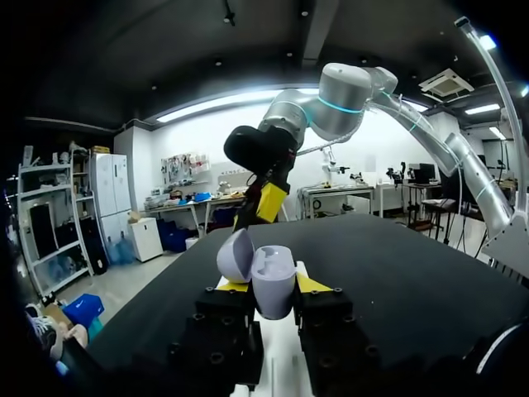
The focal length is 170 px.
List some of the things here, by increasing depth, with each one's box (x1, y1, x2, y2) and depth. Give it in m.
- cardboard box: [128, 211, 142, 224], 2.039 m
- white cabinet: [129, 218, 163, 262], 2.053 m
- white workbench: [302, 185, 374, 219], 2.349 m
- white workbench: [376, 182, 404, 218], 2.539 m
- white workbench: [144, 203, 199, 230], 2.630 m
- white workbench: [201, 196, 245, 235], 2.675 m

